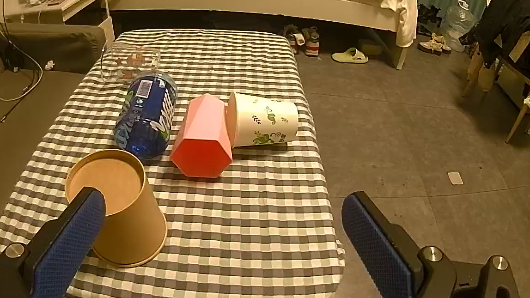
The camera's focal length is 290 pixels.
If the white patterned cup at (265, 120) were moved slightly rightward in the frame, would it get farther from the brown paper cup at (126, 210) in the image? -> Yes
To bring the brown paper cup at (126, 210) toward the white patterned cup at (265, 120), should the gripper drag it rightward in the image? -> Yes
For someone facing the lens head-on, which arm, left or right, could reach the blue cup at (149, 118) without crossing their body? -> Right
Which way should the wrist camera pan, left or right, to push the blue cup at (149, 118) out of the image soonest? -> Right
